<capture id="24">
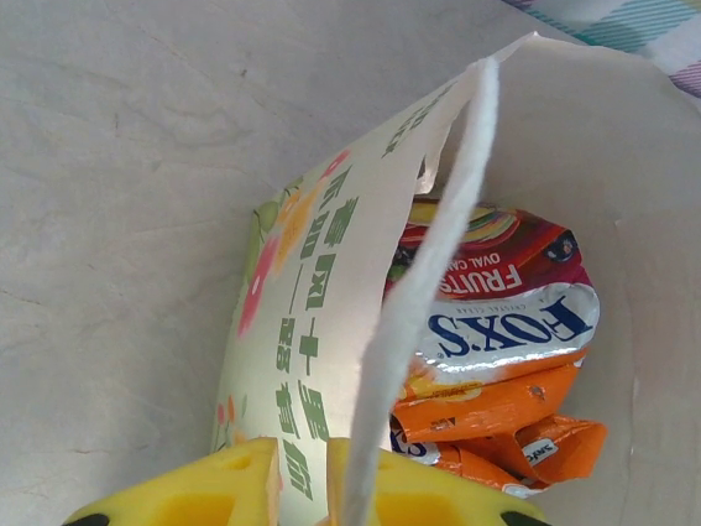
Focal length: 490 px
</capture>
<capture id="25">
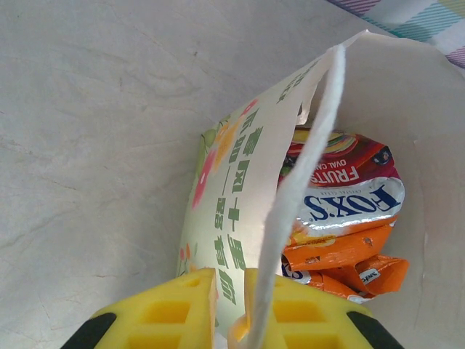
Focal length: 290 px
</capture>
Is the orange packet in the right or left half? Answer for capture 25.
Right
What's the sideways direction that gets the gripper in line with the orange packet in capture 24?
Right
